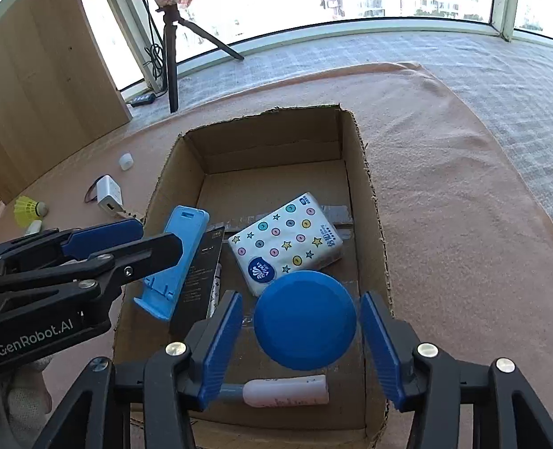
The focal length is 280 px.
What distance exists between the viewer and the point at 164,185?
231 millimetres

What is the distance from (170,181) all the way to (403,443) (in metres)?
0.286

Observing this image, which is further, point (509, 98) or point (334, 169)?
point (509, 98)

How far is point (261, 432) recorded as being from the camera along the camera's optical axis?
5.85 inches

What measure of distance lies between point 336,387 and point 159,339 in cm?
14.0

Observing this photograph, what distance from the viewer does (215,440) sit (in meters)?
0.123

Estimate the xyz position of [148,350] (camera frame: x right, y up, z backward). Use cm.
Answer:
(-10.0, -9.5, -17.9)

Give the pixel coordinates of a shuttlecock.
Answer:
[27, 210]

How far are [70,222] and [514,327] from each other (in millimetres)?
557

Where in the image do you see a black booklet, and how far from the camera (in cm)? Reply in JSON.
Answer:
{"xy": [201, 273], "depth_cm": 21.6}

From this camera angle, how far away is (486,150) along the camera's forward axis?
9.33 inches

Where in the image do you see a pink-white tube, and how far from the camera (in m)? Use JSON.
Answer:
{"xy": [283, 390], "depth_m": 0.150}

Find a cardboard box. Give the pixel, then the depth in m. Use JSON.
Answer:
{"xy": [366, 201], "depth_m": 0.182}

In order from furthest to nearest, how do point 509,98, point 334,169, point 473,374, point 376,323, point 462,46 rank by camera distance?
point 462,46
point 509,98
point 334,169
point 376,323
point 473,374

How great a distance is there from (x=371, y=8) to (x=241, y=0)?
0.955 feet

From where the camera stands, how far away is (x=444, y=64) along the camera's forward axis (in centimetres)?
36.1

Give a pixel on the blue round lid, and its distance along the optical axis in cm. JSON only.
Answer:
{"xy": [305, 319], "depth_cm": 10.8}

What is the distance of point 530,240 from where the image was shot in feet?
0.575

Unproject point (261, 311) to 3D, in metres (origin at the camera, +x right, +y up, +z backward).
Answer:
(-0.007, -0.037, -0.113)

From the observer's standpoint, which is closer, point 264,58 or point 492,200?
point 492,200

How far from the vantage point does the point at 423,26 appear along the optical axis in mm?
449

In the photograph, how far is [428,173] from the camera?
0.241 meters

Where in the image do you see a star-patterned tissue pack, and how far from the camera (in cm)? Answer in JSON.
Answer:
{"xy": [286, 246], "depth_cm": 19.8}
